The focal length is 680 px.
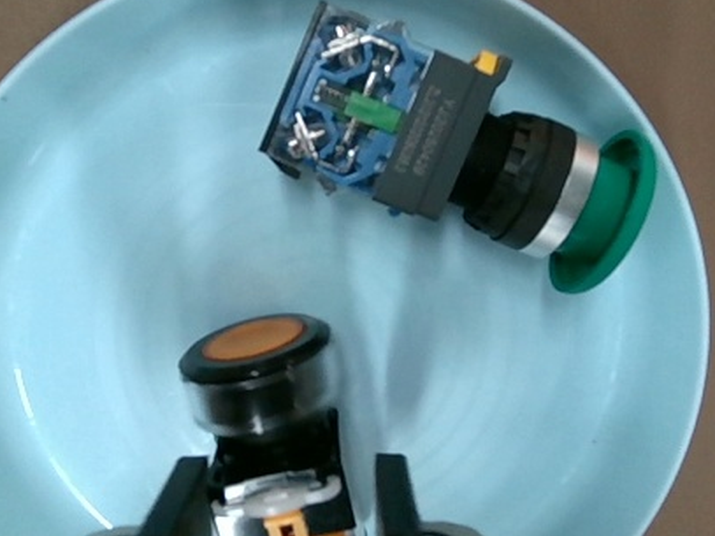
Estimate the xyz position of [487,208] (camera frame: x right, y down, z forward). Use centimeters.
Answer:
(2.7, -1.3, 14.4)

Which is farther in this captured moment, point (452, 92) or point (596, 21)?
point (596, 21)

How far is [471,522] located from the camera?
0.19 m

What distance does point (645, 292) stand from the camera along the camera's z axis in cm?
17.0

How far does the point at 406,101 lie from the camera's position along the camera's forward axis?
0.14 metres

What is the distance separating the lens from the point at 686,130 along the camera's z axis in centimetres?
17.3

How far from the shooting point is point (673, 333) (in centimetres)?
16.7

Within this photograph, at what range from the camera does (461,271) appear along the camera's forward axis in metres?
0.17

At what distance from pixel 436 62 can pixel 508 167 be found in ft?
0.09

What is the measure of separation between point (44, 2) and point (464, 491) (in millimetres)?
165

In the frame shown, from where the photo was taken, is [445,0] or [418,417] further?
[418,417]

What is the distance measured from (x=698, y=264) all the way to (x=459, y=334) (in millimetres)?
58

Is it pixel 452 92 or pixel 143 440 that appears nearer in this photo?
pixel 452 92

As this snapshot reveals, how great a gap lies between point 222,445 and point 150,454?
3.7 centimetres

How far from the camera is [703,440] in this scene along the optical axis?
19.4 centimetres

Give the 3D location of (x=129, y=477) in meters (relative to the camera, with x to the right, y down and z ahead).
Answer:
(-0.061, 0.056, 0.182)

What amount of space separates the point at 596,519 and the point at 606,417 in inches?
1.07

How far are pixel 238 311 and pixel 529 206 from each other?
7.7cm

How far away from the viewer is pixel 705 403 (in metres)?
0.19

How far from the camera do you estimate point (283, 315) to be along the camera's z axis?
0.17 metres

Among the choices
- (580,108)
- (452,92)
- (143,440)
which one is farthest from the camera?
(143,440)

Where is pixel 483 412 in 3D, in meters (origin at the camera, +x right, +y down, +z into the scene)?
(0.033, 0.038, 0.184)

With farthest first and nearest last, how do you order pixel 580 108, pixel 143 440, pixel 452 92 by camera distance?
pixel 143 440 → pixel 580 108 → pixel 452 92
